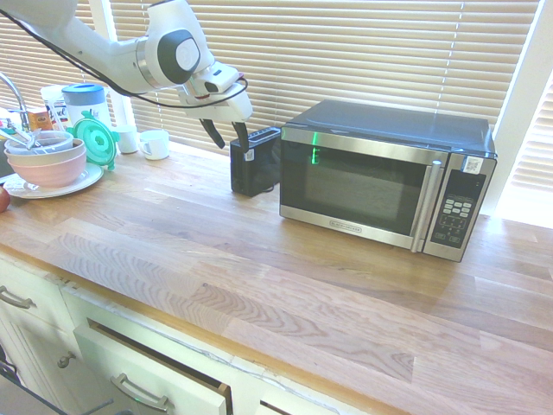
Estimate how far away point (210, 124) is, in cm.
83.6
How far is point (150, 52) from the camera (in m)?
0.58
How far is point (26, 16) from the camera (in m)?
0.41
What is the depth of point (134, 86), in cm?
63.4
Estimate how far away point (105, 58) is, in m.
0.61
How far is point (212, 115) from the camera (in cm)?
78.7
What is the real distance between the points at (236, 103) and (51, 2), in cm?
35.1
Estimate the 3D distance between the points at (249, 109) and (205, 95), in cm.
10.0
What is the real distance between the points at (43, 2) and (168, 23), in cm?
22.9
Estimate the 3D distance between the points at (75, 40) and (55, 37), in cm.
6.1
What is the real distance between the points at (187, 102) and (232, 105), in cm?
14.5
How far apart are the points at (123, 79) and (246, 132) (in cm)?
28.4
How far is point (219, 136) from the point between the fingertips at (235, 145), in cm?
4.8
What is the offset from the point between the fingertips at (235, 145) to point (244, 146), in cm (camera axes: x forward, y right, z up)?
-4.0, 2.6, -0.9
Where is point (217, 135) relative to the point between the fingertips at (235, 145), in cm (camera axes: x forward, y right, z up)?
-0.3, -4.6, 2.6
